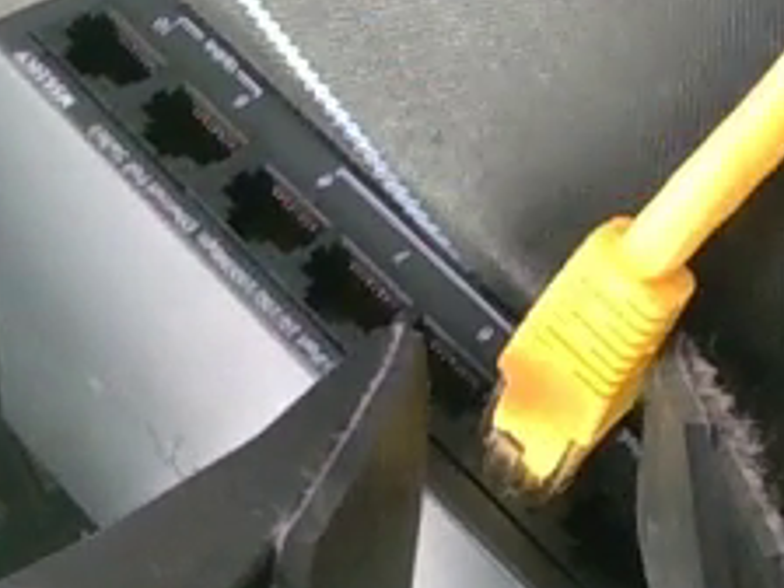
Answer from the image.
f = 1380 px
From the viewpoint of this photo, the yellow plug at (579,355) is 13.9 cm away.
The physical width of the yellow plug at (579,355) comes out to 1.4 cm.
